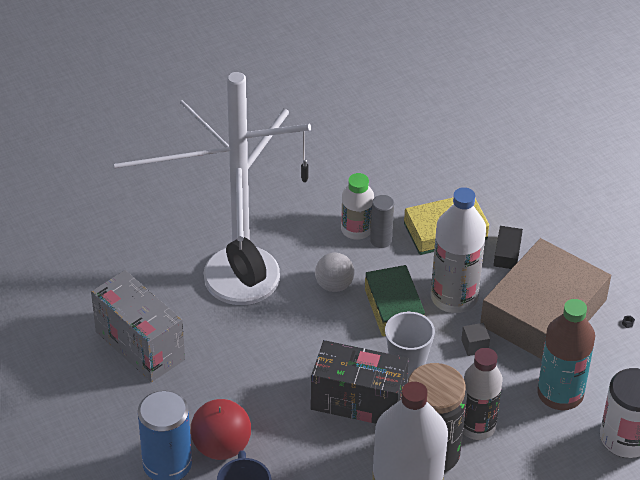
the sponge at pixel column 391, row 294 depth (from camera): 2.6 meters.
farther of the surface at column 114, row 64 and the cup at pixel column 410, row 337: The surface at column 114, row 64.
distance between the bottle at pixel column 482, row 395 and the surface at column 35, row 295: 0.7 meters.
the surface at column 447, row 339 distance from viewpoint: 2.6 meters.
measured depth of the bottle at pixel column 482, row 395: 2.4 meters.
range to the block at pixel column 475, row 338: 2.5 meters.
